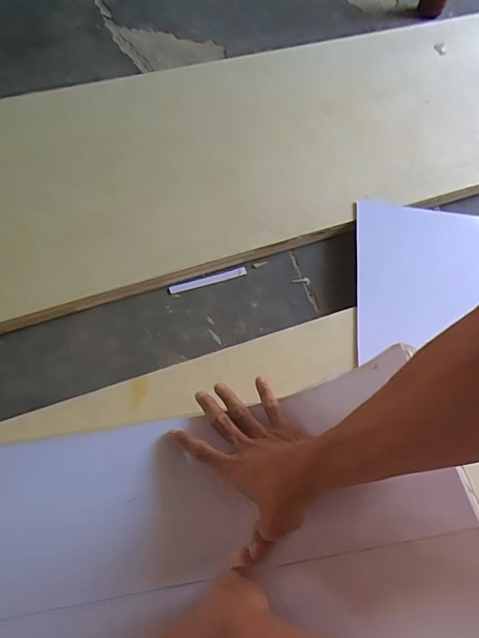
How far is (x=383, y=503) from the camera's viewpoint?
16.18 inches

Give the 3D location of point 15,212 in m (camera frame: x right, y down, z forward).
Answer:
(-0.446, -0.212, 0.883)

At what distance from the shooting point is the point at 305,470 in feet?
1.168

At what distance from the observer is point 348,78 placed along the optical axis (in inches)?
46.56

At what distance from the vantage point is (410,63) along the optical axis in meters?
1.256

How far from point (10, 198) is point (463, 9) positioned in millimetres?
1587

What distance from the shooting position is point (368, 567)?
0.383m

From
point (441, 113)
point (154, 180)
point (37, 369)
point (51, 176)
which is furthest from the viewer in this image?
point (441, 113)

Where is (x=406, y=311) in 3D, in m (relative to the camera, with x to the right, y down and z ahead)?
(0.391, -0.017, 1.037)

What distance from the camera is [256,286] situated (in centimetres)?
89.5

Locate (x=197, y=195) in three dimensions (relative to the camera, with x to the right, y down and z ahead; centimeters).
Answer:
(-9.9, -29.3, 105.1)

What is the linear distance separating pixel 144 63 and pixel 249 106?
0.305 metres

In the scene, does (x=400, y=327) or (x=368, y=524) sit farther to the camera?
(x=400, y=327)

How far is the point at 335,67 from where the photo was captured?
46.91 inches

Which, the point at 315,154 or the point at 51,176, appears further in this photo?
the point at 315,154

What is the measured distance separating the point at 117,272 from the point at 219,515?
0.704m

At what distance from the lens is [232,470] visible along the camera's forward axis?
16.72 inches

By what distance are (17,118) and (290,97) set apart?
65.2 centimetres

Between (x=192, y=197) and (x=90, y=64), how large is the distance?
463 mm

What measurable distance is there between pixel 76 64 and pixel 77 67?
0.040ft

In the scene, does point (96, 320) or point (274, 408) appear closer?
point (274, 408)

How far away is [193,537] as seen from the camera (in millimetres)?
437

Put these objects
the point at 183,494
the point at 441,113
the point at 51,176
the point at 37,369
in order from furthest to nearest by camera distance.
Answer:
the point at 441,113
the point at 51,176
the point at 37,369
the point at 183,494
